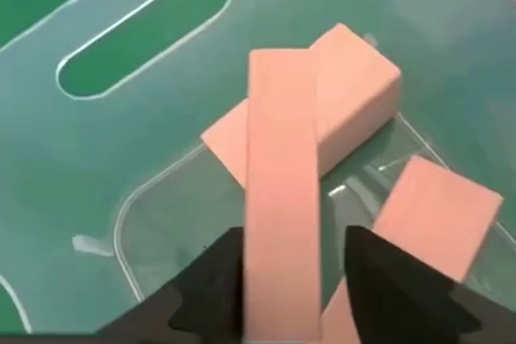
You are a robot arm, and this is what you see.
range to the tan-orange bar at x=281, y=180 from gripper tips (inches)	0.9
